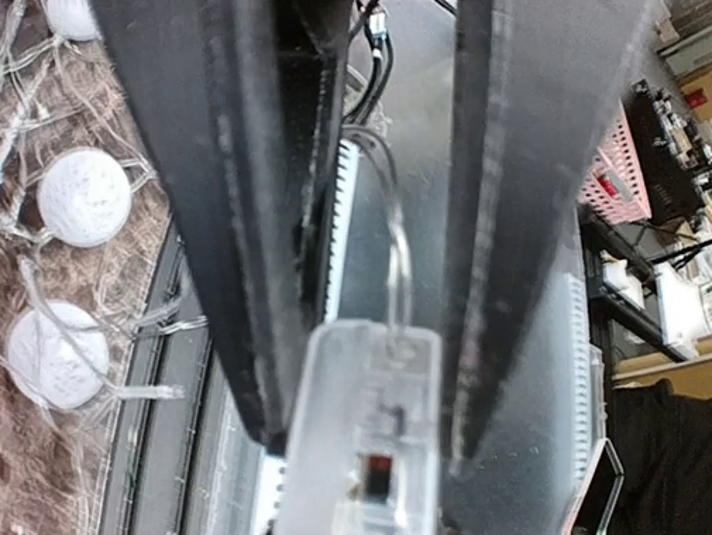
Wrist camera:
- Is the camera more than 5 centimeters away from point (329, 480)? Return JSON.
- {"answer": true}
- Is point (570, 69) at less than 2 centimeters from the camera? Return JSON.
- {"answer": false}
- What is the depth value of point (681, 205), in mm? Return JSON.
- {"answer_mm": 3158}
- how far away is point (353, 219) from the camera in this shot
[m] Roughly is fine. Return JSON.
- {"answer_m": 0.37}
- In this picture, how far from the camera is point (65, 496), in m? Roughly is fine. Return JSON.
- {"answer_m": 0.20}
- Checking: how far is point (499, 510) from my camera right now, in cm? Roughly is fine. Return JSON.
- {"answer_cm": 38}
